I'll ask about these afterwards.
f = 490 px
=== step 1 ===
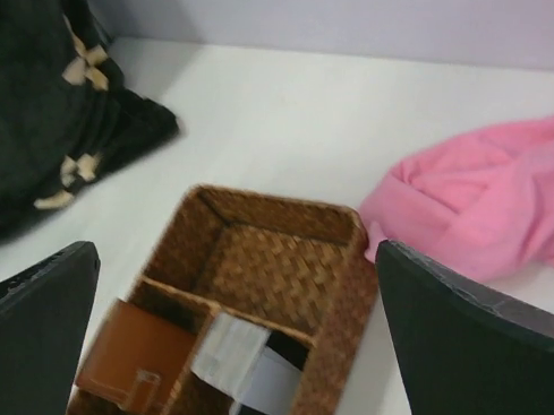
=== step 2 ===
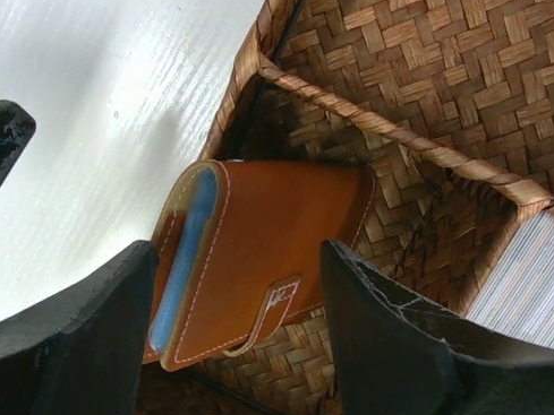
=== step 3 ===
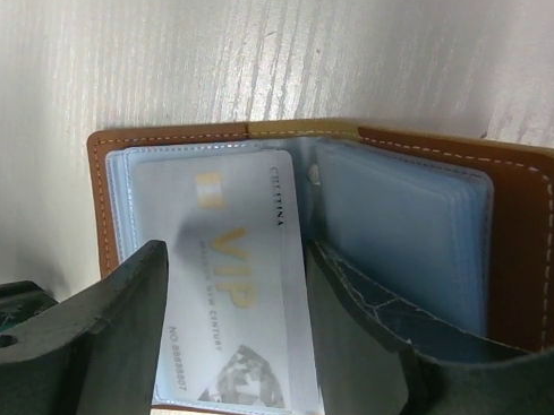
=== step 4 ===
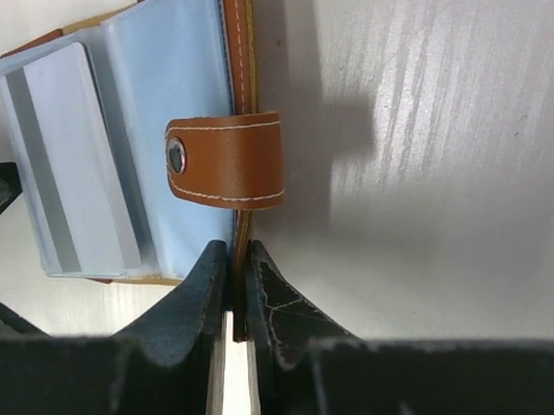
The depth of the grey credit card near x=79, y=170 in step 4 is 18.0 centimeters.
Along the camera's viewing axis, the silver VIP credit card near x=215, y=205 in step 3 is 14.9 centimeters out.
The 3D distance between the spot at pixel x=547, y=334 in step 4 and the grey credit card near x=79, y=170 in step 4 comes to 15.7 centimeters.
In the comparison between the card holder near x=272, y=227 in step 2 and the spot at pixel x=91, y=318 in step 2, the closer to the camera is the spot at pixel x=91, y=318 in step 2.
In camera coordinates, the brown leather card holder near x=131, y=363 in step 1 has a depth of 41.3 centimeters.
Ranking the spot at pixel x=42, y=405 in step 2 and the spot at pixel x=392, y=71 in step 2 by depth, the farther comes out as the spot at pixel x=392, y=71 in step 2.
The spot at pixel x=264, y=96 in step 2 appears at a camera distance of 22.2 centimeters.
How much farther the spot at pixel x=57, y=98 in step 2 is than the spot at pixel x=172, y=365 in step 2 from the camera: 7.6 centimeters.
